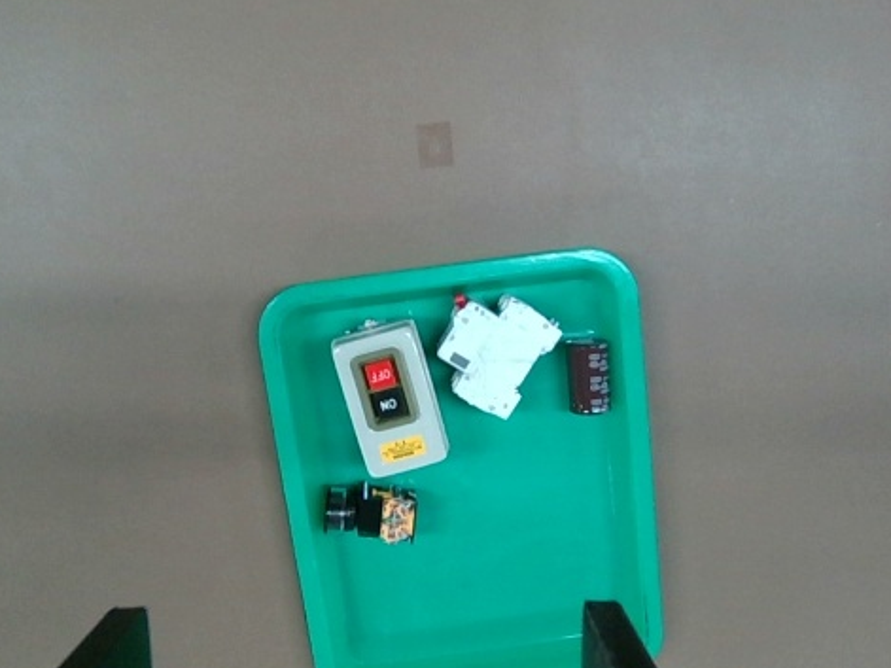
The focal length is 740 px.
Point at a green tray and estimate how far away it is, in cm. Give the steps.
Position in the image: (545, 619)
Opposite edges: (286, 506), (652, 457)
Apparent span = sqrt((652 - 286)**2 + (506 - 457)**2) = 369 px
Real span ~ 26.4 cm
Distance from the camera = focal length * real span / apparent span = 740 * 26.4 / 369 = 52.9 cm
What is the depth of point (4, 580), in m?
0.56
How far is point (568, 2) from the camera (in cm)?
49.5
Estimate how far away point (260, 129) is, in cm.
50.6
